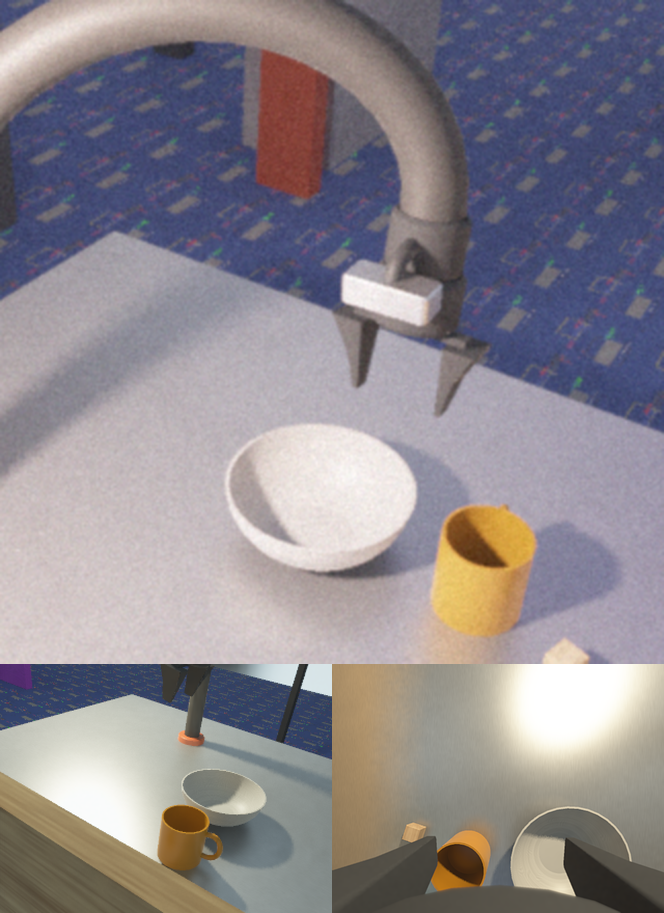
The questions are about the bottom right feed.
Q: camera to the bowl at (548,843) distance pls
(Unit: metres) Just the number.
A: 0.372
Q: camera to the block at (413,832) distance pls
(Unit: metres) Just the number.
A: 0.360
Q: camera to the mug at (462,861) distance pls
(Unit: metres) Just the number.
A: 0.380
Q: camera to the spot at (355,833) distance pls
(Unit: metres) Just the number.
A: 0.395
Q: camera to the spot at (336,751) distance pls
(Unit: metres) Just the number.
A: 0.399
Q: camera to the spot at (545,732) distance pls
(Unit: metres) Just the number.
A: 0.380
